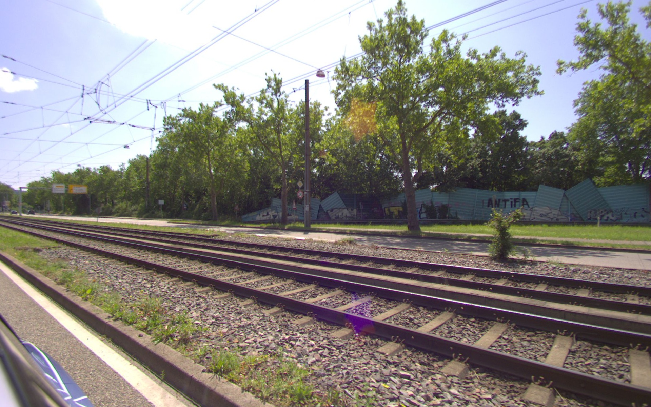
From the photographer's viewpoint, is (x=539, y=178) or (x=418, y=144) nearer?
(x=418, y=144)

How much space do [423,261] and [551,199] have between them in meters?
37.9

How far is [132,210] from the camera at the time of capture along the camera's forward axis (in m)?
69.3

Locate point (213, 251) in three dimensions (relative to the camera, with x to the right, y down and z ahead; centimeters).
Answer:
(-391, 174, 1231)

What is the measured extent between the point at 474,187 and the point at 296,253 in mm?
38446

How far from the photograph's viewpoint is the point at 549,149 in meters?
41.8

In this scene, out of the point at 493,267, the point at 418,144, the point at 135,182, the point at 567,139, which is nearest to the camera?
the point at 493,267

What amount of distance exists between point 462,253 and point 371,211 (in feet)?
110

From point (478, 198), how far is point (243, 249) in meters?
36.0

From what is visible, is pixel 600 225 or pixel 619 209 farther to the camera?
pixel 619 209

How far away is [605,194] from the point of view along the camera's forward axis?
3788 centimetres

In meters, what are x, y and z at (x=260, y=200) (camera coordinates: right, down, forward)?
(-9.59, -0.28, 54.62)

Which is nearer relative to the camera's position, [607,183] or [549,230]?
[549,230]

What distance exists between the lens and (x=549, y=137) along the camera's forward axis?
4415 cm

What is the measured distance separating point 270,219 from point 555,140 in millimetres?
39490

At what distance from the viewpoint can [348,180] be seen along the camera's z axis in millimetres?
43955

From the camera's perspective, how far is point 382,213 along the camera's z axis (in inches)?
1771

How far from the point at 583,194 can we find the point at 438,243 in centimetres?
3173

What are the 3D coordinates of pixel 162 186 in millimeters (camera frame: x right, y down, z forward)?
(-33573, -3349, 71967)

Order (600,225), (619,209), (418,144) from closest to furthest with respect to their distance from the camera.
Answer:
(418,144)
(600,225)
(619,209)

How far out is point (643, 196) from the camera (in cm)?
3688

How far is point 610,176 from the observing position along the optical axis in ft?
140

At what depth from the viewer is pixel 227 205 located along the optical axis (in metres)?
54.2
